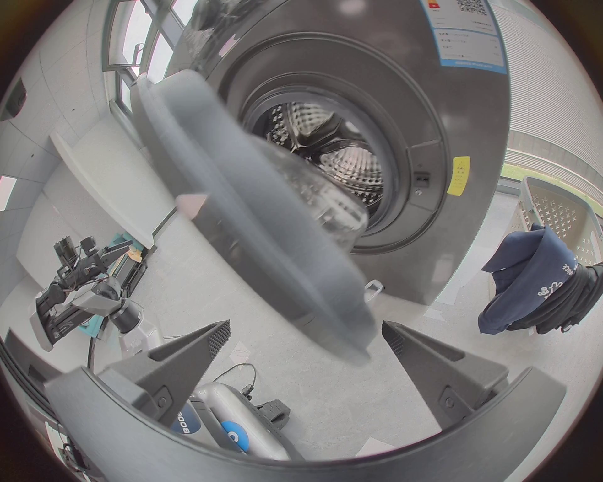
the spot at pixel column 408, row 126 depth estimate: 5 inches
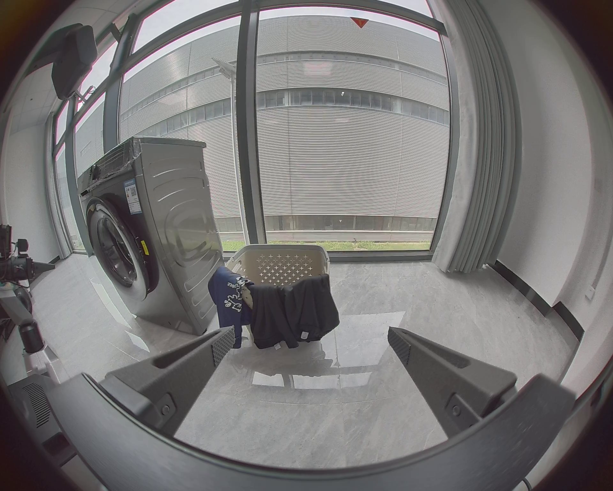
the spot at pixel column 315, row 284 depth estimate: 20 inches
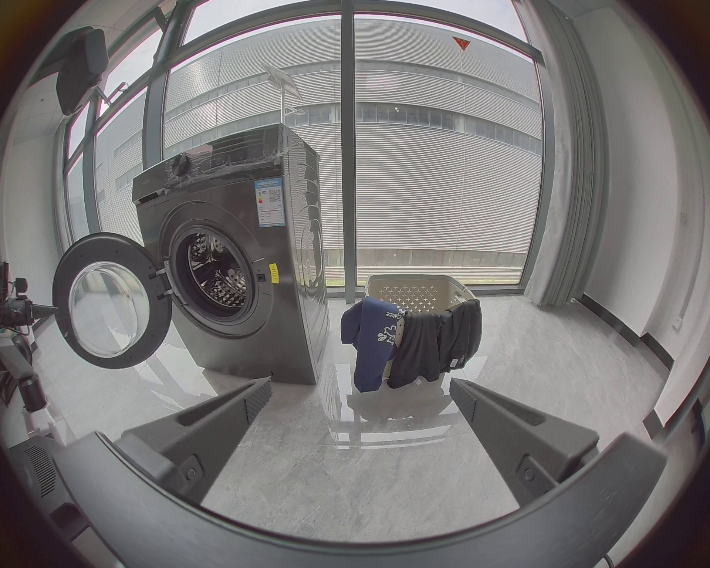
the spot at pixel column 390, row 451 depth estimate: 18 inches
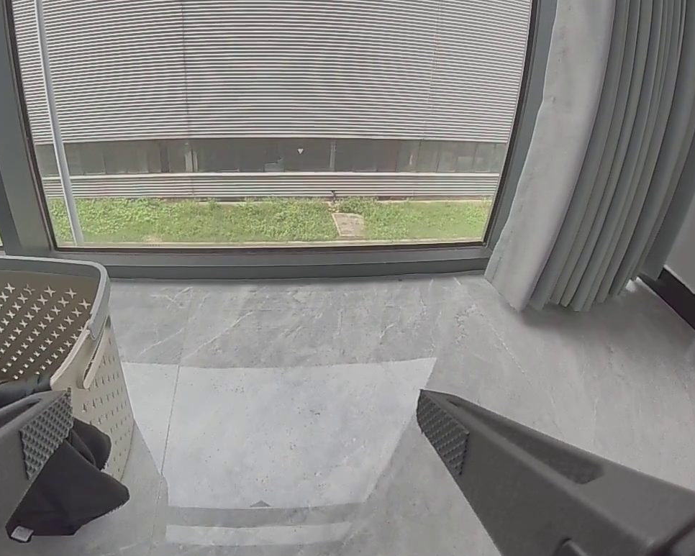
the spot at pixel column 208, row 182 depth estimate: 38 inches
